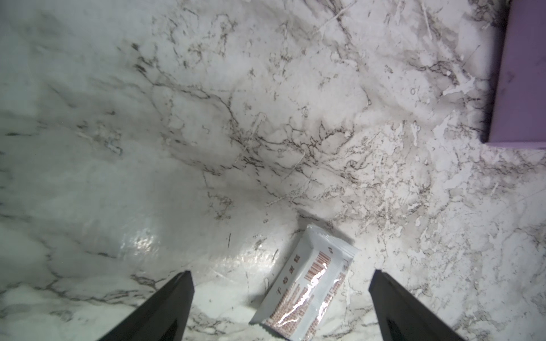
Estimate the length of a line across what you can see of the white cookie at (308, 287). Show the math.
Physical size ≈ 4.1 cm
Edge pixels: (280, 271), (331, 300)
Size in pixels = √((331 − 280)² + (300 − 271)²) = 59 px
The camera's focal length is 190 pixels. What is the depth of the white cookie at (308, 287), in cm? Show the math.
Distance = focal length × physical size / size in pixels = 190 × 4.1 / 59 = 13.2 cm
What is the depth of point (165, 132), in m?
0.107
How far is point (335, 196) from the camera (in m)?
0.148
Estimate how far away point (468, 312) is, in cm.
22.6
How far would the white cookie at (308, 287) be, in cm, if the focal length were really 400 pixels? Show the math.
Distance = focal length × physical size / size in pixels = 400 × 4.1 / 59 = 27.8 cm
